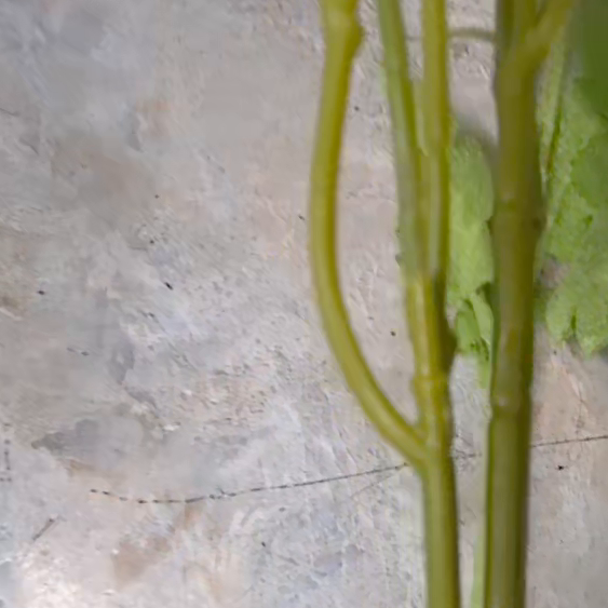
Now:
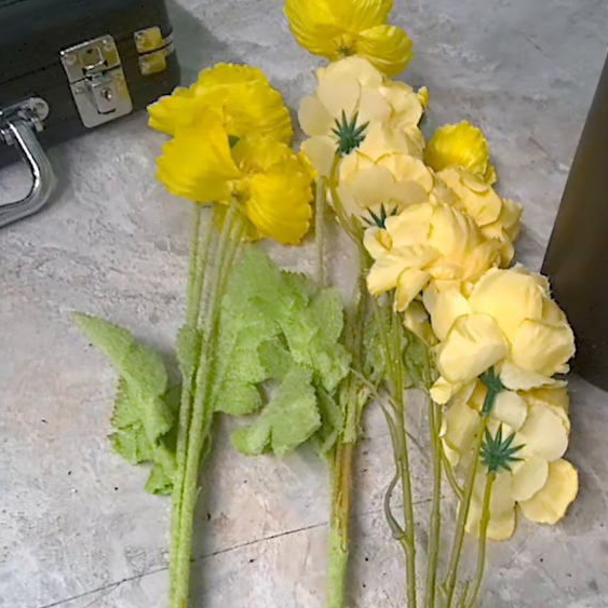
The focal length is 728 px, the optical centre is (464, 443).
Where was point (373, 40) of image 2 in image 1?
out of view
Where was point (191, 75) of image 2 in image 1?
out of view
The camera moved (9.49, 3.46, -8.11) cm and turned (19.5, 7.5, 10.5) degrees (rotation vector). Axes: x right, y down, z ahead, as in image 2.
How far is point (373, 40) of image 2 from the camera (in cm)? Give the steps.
Match in image 1: out of view, so can't triangulate
Depth ≈ 39.5 cm
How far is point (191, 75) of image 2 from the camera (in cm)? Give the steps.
Match in image 1: out of view, so can't triangulate
Depth ≈ 45.2 cm
